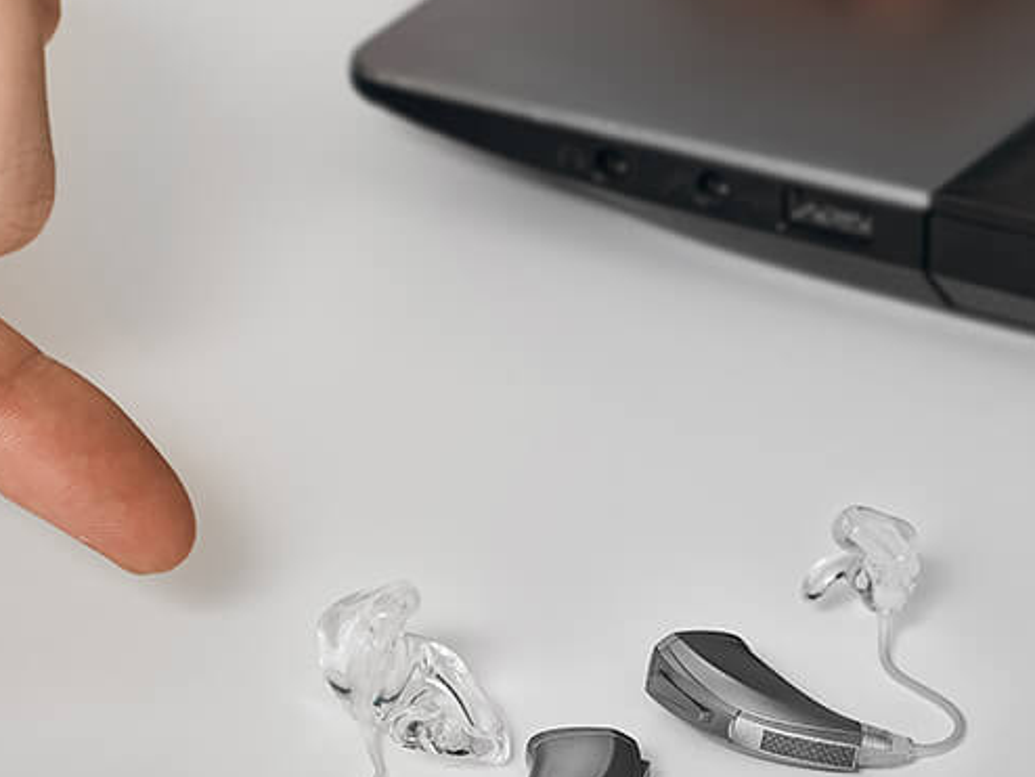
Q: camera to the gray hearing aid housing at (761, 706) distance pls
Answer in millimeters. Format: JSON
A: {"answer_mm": 390}
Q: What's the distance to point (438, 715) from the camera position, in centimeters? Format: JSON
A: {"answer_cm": 39.3}
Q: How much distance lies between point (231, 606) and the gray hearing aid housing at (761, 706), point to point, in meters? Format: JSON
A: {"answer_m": 0.067}
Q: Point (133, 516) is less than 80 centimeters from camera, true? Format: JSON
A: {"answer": true}
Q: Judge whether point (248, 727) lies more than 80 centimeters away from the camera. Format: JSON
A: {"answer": false}
